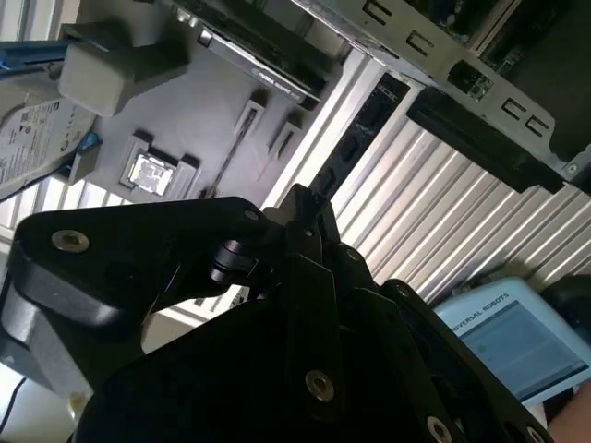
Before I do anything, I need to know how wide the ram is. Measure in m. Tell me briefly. The width across the ram works out to 0.010 m.
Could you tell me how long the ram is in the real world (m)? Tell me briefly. The estimated length of the ram is 0.050 m.
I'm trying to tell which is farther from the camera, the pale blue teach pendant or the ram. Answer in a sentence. In this photo, of the pale blue teach pendant and the ram, the more distant one is the pale blue teach pendant.
